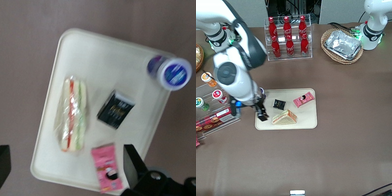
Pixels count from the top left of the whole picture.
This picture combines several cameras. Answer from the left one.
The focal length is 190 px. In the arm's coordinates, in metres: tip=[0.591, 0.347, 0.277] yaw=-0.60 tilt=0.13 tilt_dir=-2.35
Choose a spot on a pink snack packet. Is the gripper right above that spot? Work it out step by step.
Pink snack packet: at (107, 173)
Where the gripper would land: (79, 72)
Gap right in the picture ≈ 0.063 m
Gap up in the picture ≈ -0.253 m
Picture right, in the arm's axes = (cos(yaw), sin(yaw)) = (cos(-0.60), sin(-0.60)) = (0.825, -0.565)
Picture up, in the arm's axes = (-sin(yaw), cos(yaw)) = (0.565, 0.825)
Move = gap right * picture right + gap up * picture up = 0.063 * (0.825, -0.565) + (-0.253) * (0.565, 0.825) = (-0.091, -0.244) m
Goal = tip + move = (0.591, 0.347) + (-0.091, -0.244) = (0.500, 0.103) m
Distance to move = sqrt((-0.091)^2 + (-0.244)^2) = 0.260 m
Lined up (within 0.02 m)? 0.260 >= 0.02, so no
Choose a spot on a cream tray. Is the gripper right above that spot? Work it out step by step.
Cream tray: at (83, 55)
Where the gripper would land: (79, 72)
Gap right in the picture ≈ 0.010 m
Gap up in the picture ≈ 0.037 m
Picture right, in the arm's axes = (cos(yaw), sin(yaw)) = (cos(-0.60), sin(-0.60)) = (0.825, -0.565)
Picture up, in the arm's axes = (-sin(yaw), cos(yaw)) = (0.565, 0.825)
Move = gap right * picture right + gap up * picture up = 0.010 * (0.825, -0.565) + 0.037 * (0.565, 0.825) = (0.029, 0.025) m
Goal = tip + move = (0.591, 0.347) + (0.029, 0.025) = (0.620, 0.372) m
Distance to move = sqrt(0.029^2 + 0.025^2) = 0.038 m
Lined up (within 0.02 m)? 0.038 >= 0.02, so no
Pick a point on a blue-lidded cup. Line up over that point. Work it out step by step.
Blue-lidded cup: at (174, 73)
Where the gripper would land: (79, 72)
Gap right in the picture ≈ 0.172 m
Gap up in the picture ≈ 0.011 m
Picture right, in the arm's axes = (cos(yaw), sin(yaw)) = (cos(-0.60), sin(-0.60)) = (0.825, -0.565)
Picture up, in the arm's axes = (-sin(yaw), cos(yaw)) = (0.565, 0.825)
Move = gap right * picture right + gap up * picture up = 0.172 * (0.825, -0.565) + 0.011 * (0.565, 0.825) = (0.148, -0.088) m
Goal = tip + move = (0.591, 0.347) + (0.148, -0.088) = (0.739, 0.259) m
Distance to move = sqrt(0.148^2 + (-0.088)^2) = 0.172 m
Lined up to begin with (within 0.02 m)? 0.172 >= 0.02, so no
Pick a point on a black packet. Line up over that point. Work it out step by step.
Black packet: at (115, 109)
Where the gripper would land: (79, 72)
Gap right in the picture ≈ 0.076 m
Gap up in the picture ≈ -0.078 m
Picture right, in the arm's axes = (cos(yaw), sin(yaw)) = (cos(-0.60), sin(-0.60)) = (0.825, -0.565)
Picture up, in the arm's axes = (-sin(yaw), cos(yaw)) = (0.565, 0.825)
Move = gap right * picture right + gap up * picture up = 0.076 * (0.825, -0.565) + (-0.078) * (0.565, 0.825) = (0.019, -0.107) m
Goal = tip + move = (0.591, 0.347) + (0.019, -0.107) = (0.610, 0.240) m
Distance to move = sqrt(0.019^2 + (-0.107)^2) = 0.109 m
Lined up to begin with (within 0.02 m)? 0.109 >= 0.02, so no
